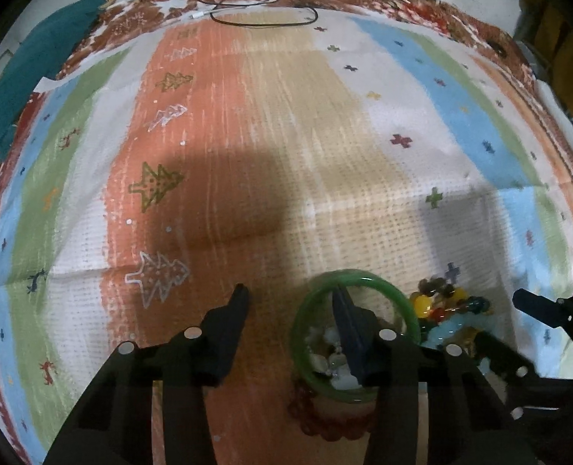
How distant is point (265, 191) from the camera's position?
5.73 inches

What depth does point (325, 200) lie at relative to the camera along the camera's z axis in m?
0.14

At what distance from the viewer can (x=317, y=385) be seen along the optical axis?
0.313ft

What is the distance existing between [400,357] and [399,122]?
0.19 meters

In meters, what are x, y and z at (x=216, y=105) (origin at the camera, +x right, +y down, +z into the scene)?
(-0.060, -0.109, 0.172)

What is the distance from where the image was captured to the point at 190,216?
0.451ft

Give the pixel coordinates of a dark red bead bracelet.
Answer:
(324, 424)

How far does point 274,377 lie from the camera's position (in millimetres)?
108

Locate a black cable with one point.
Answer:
(264, 25)

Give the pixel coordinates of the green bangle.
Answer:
(300, 334)

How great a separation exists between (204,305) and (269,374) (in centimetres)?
5.2

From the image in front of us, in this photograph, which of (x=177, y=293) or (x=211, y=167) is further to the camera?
(x=211, y=167)

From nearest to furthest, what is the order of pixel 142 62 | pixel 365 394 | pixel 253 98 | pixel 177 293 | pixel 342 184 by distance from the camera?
pixel 365 394
pixel 177 293
pixel 342 184
pixel 253 98
pixel 142 62

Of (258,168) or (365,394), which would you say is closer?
(365,394)

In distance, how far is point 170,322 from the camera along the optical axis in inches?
4.49

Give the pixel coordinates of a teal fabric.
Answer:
[32,78]

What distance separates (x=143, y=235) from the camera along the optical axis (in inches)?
5.13

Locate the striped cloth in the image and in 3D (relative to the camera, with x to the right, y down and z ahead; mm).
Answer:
(286, 136), at (0, -72, 163)

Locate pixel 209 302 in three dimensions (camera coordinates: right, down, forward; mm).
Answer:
(-43, 39, 121)

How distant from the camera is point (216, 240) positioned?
0.13 m

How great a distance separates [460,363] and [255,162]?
158mm

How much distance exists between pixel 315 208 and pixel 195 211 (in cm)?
7.5
